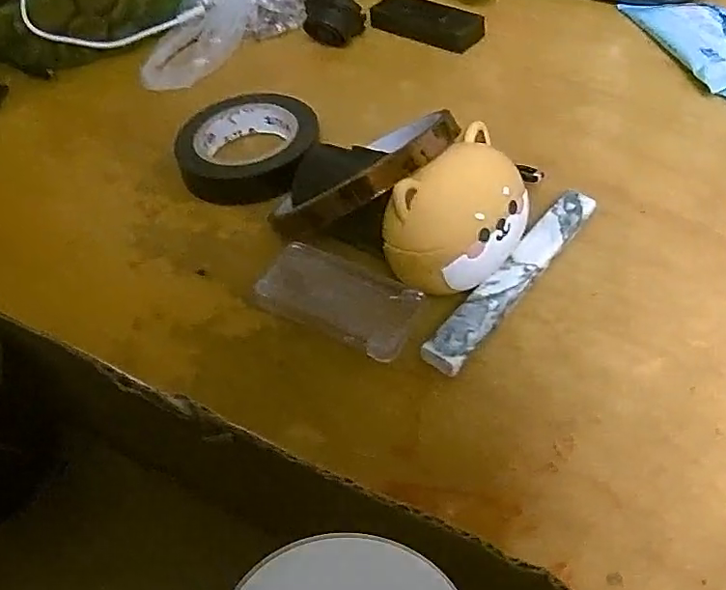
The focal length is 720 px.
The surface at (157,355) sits 29 cm from the camera.
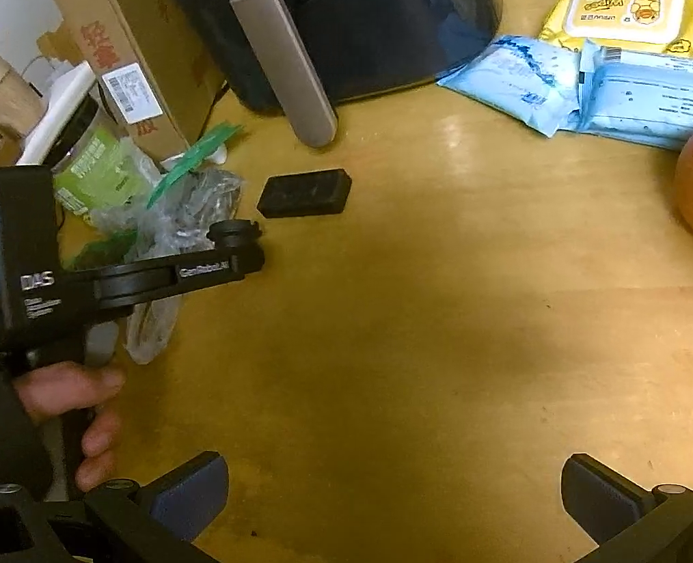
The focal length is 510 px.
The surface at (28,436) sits 18 cm from the camera.
